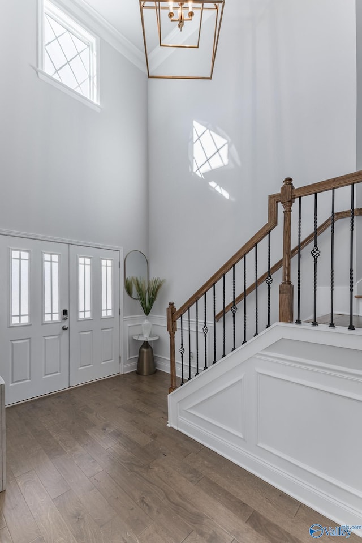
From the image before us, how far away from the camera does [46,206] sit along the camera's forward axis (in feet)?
11.1

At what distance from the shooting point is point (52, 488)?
5.97ft

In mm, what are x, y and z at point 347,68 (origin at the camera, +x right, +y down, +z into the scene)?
(1605, -1951, 2502)

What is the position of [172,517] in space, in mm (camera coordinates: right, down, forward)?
(-53, 1499, 1582)

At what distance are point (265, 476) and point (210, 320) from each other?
1904mm

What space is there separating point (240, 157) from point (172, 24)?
8.93ft

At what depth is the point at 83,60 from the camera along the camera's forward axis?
13.1 ft

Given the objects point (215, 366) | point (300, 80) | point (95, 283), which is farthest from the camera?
point (95, 283)

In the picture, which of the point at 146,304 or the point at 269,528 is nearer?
the point at 269,528

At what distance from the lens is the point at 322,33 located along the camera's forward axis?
2.68 metres

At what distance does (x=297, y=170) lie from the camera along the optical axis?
2.85 m

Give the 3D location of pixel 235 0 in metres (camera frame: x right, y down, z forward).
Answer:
(0.72, -3.60, 3.46)

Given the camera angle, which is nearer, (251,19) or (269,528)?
(269,528)

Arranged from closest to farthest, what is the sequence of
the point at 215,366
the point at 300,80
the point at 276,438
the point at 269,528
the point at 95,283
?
the point at 269,528 < the point at 276,438 < the point at 215,366 < the point at 300,80 < the point at 95,283

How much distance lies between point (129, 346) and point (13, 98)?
370 cm

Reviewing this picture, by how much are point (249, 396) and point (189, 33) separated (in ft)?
16.9

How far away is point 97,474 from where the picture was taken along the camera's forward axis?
76.7 inches

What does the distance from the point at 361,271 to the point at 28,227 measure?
12.1ft

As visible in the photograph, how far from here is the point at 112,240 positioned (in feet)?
13.5

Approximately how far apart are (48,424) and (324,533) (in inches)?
97.3

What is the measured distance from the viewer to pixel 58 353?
3.46m

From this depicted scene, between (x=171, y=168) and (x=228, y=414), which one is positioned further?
(x=171, y=168)

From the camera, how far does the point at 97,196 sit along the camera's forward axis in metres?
3.93
